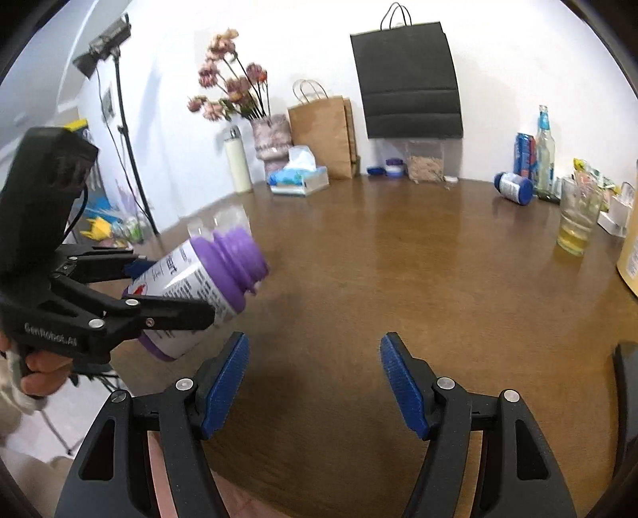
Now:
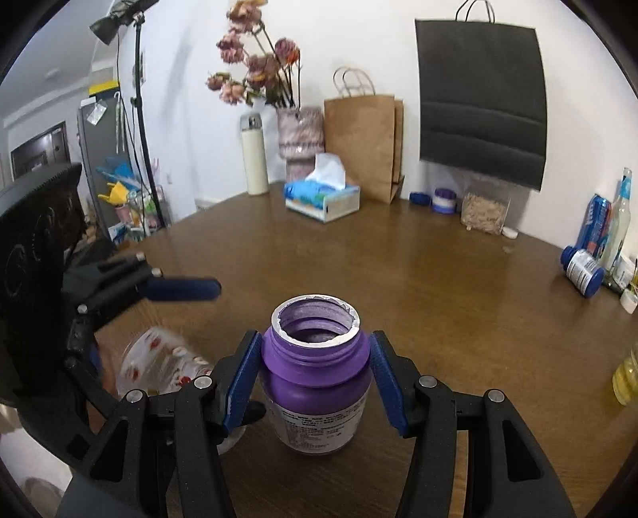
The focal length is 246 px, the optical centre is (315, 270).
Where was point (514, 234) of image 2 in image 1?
[455, 179]
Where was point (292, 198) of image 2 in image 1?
[276, 183]
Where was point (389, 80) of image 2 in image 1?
[336, 85]
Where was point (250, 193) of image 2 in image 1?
[238, 191]
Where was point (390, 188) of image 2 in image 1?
[350, 166]
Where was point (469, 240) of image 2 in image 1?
[419, 190]
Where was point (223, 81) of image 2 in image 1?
[201, 103]
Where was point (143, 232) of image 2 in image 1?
hidden
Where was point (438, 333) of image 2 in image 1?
[398, 227]
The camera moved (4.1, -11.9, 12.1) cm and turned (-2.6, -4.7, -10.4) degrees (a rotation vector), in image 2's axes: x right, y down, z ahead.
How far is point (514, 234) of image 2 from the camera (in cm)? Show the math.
Match in image 1: (455, 179)
Lens distortion: too large to triangulate
Depth ≈ 39.2 cm
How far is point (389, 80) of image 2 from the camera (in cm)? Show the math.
Match in image 1: (336, 85)
Lens distortion: too large to triangulate
Depth ≈ 43.7 cm
